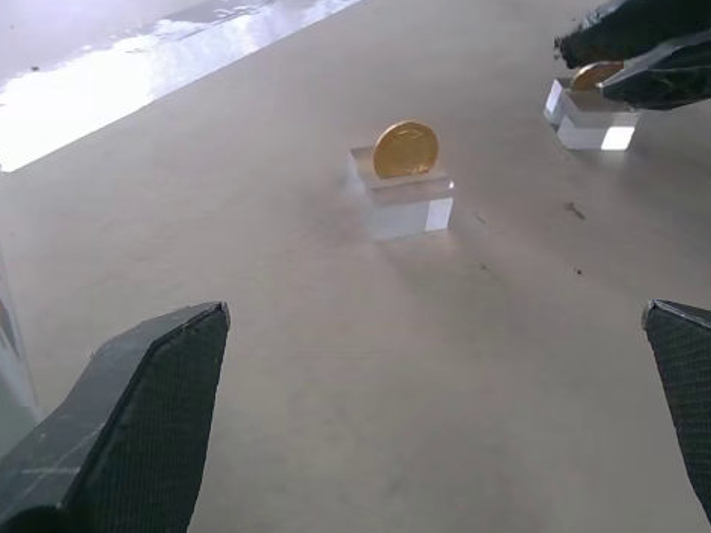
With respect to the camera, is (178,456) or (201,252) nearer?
(178,456)

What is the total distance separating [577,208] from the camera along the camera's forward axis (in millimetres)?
222

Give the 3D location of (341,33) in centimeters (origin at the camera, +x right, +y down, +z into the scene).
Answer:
(-0.7, -11.9, 30.9)

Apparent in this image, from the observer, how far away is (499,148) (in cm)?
24.3

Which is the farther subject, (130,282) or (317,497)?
(130,282)

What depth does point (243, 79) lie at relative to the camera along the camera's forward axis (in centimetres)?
27.4

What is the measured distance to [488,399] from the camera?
0.159 m

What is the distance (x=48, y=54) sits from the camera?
0.285 metres

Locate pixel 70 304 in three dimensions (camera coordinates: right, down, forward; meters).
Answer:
(-0.085, 0.012, 0.180)

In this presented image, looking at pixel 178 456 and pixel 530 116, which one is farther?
pixel 530 116

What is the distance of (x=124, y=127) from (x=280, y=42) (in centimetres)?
9.6

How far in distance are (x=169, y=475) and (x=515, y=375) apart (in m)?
0.114

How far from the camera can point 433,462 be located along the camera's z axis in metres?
0.144

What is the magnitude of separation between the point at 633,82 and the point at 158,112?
0.642 ft

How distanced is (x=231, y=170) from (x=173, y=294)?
0.202 ft

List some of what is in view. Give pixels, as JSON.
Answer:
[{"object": "clear block", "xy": [407, 205]}]

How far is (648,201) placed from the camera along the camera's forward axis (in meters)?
0.228

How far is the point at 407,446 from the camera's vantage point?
147 mm
